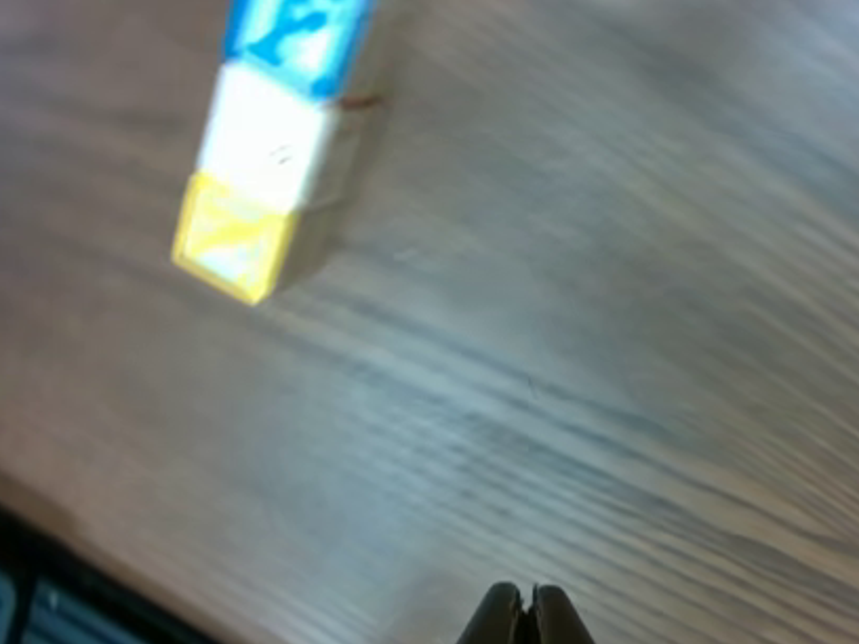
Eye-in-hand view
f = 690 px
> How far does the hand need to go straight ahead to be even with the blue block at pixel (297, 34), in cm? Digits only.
11
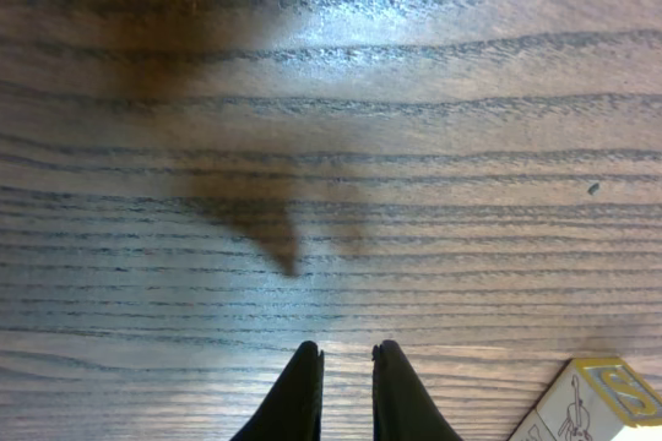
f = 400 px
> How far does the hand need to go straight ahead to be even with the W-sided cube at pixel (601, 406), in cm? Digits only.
3
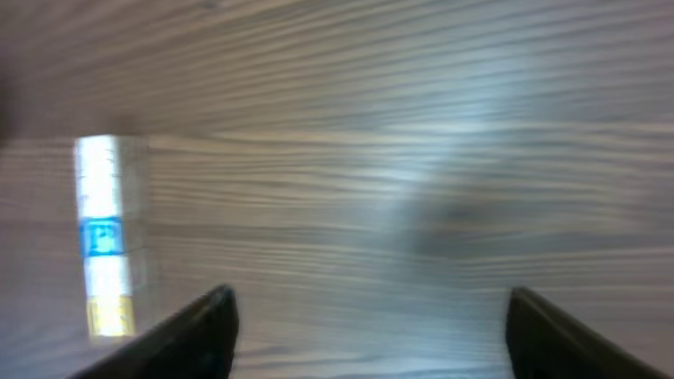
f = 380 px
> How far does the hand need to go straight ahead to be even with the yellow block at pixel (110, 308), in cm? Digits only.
14
